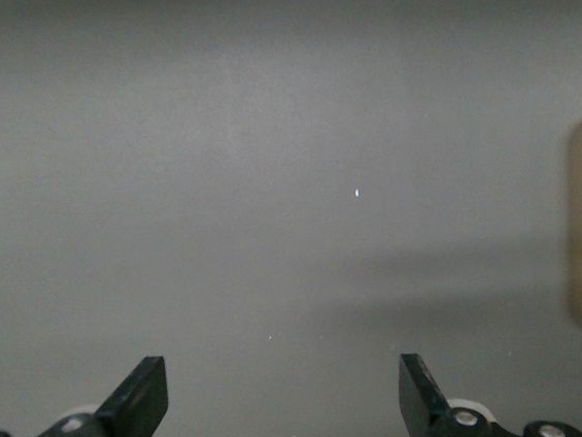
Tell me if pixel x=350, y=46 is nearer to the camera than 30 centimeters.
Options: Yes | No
No
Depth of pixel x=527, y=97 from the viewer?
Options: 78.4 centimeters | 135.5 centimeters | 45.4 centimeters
45.4 centimeters
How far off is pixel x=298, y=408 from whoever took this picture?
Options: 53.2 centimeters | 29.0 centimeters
53.2 centimeters
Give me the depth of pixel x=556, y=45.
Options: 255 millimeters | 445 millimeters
445 millimeters
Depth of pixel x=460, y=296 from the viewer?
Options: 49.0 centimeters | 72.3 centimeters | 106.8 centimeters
49.0 centimeters
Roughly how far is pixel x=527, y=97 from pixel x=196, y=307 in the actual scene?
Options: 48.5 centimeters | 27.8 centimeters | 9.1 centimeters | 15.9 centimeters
48.5 centimeters
